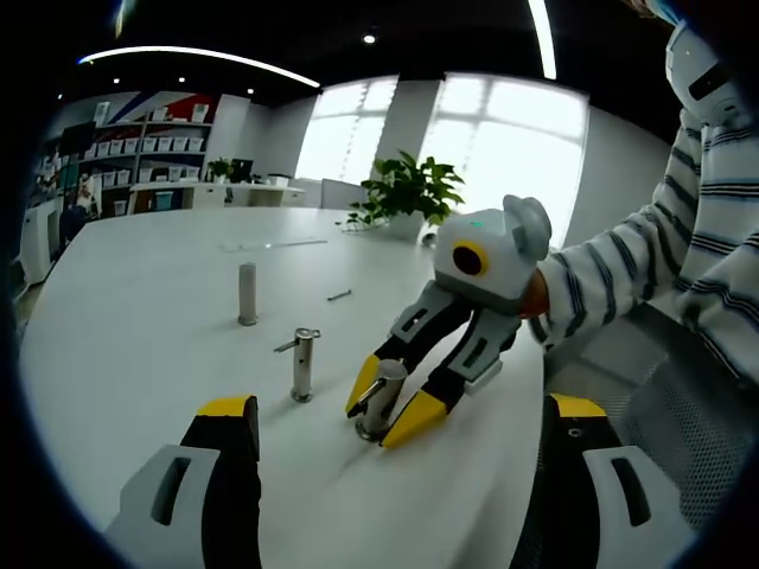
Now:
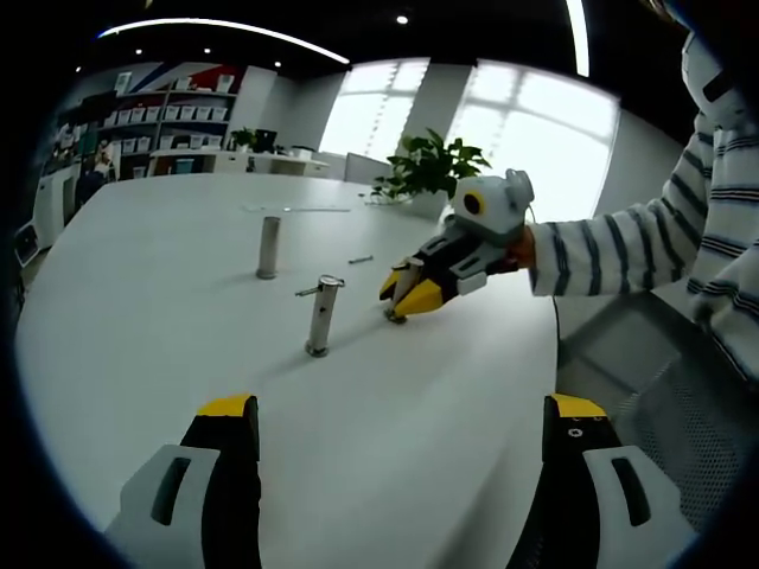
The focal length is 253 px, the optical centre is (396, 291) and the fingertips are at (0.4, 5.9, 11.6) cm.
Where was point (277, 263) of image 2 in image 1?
[257, 309]
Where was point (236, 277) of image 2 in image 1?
[218, 323]
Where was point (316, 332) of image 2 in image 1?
[298, 380]
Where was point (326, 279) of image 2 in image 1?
[302, 332]
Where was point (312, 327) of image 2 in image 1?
[294, 376]
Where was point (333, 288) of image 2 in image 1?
[309, 341]
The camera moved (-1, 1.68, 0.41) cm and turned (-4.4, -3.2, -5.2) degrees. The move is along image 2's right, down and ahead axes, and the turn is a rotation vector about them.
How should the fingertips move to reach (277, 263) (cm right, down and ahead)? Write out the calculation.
In image 1: (257, 309)
Lens distortion: too large to triangulate
Depth ≈ 28.3 cm
Right of the camera ≈ -14.5 cm
Down from the camera ≈ -3.3 cm
From the fingertips = (right, down, depth) - fingertips = (-14.5, -3.3, 28.3) - (0.4, 5.9, 11.6) = (-14.9, -9.2, 16.7) cm
Is that point where the fingertips would close? no
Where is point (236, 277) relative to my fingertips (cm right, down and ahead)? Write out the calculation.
In image 1: (218, 323)
Lens distortion: too large to triangulate
Depth ≈ 22.9 cm
Right of the camera ≈ -16.9 cm
Down from the camera ≈ -1.4 cm
From the fingertips = (right, down, depth) - fingertips = (-16.9, -1.4, 22.9) - (0.4, 5.9, 11.6) = (-17.3, -7.3, 11.3) cm
Is that point where the fingertips would close? no
